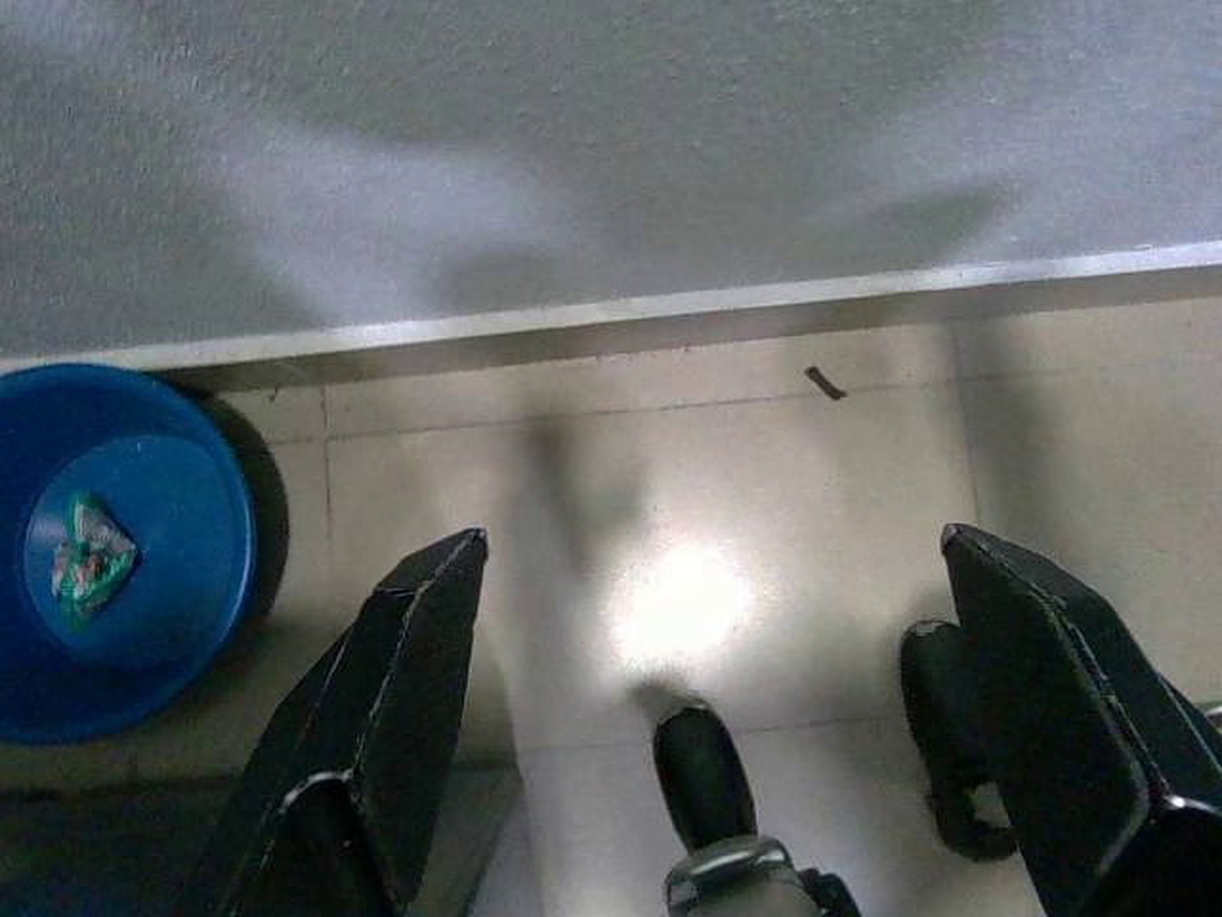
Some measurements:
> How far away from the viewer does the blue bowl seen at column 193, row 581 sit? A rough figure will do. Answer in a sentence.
Relative to the camera, the blue bowl seen at column 193, row 581 sits at a depth of 69 centimetres.
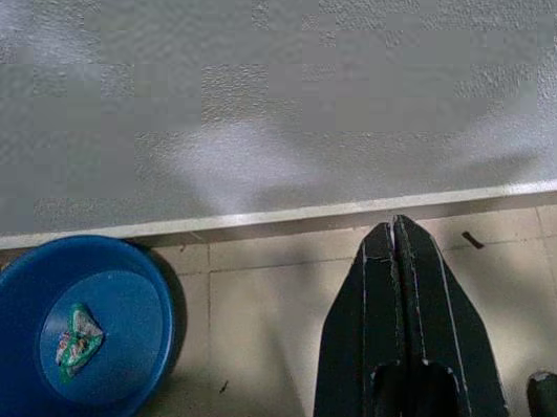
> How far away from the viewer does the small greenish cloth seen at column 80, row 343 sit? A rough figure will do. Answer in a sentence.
Relative to the camera, the small greenish cloth seen at column 80, row 343 sits at a depth of 65 centimetres.
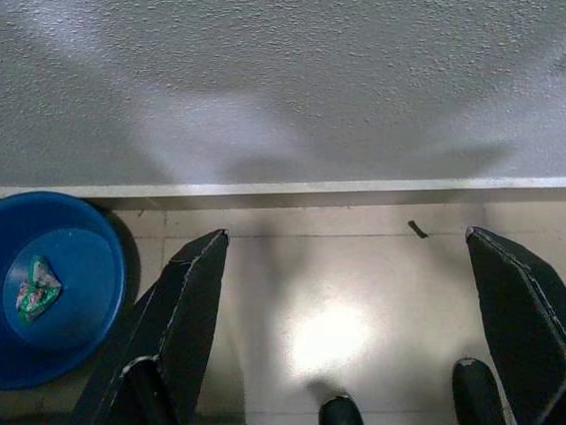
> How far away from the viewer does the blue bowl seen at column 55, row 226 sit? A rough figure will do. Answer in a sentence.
Relative to the camera, the blue bowl seen at column 55, row 226 sits at a depth of 72 centimetres.
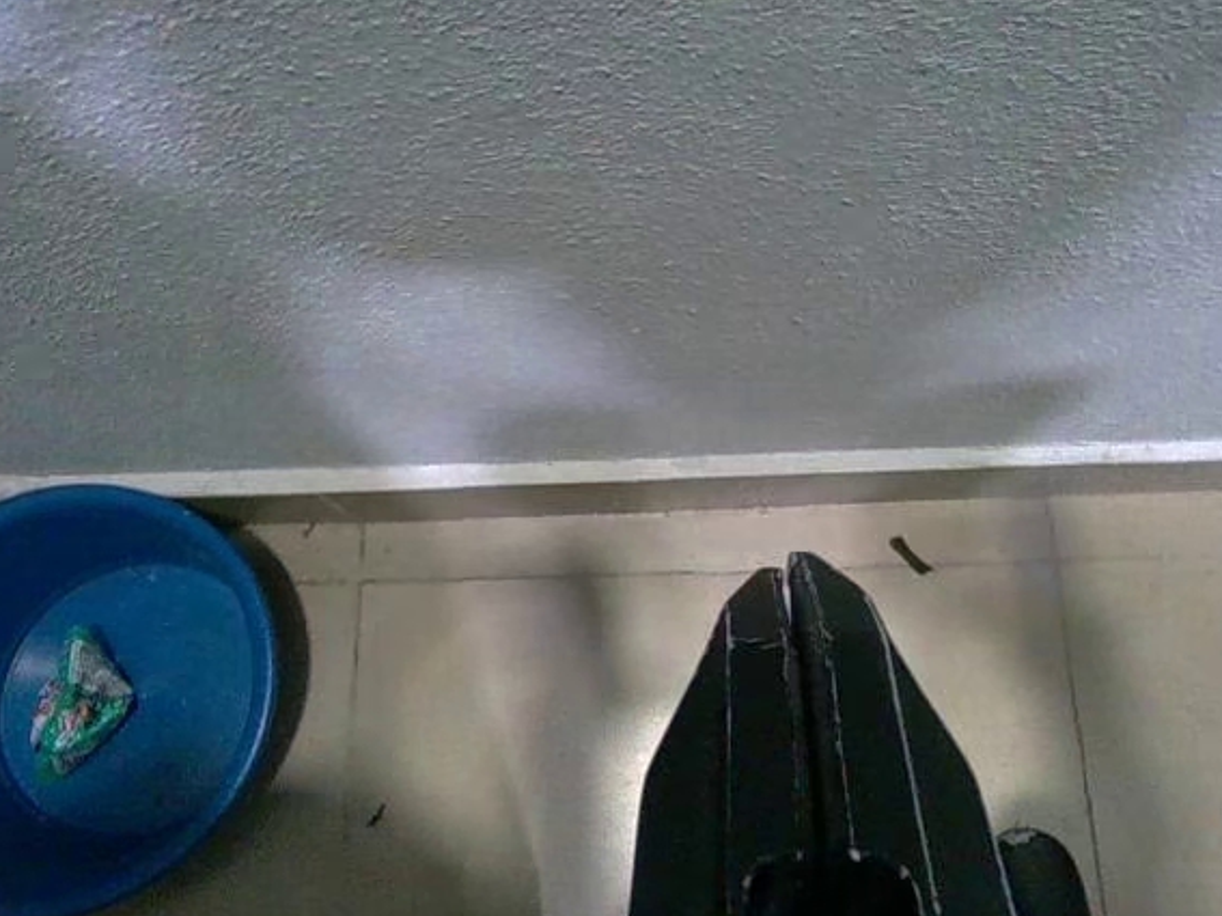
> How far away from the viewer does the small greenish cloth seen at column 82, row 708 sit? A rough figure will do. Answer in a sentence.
Relative to the camera, the small greenish cloth seen at column 82, row 708 sits at a depth of 65 centimetres.
